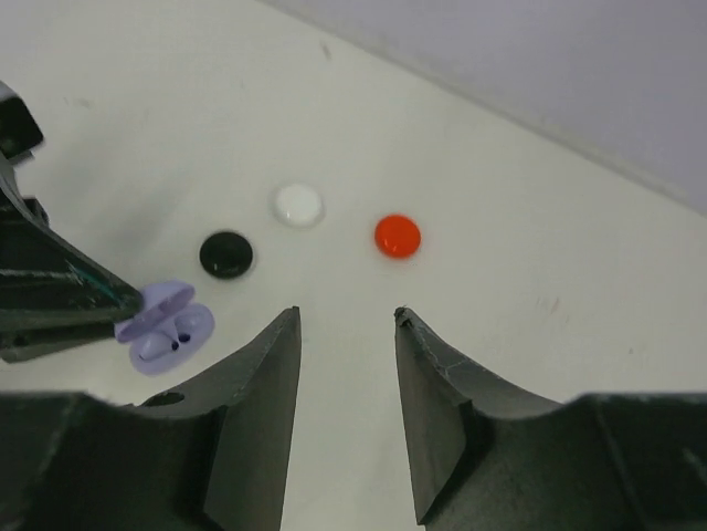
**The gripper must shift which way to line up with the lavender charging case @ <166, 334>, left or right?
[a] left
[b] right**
a

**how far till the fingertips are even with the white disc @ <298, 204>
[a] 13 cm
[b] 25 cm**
b

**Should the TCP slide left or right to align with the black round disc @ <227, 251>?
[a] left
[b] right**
a

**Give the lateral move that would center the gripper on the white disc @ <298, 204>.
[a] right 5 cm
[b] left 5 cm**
b

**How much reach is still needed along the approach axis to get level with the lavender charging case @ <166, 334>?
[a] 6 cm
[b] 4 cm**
b

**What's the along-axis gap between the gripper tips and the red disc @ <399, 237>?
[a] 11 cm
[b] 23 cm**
b

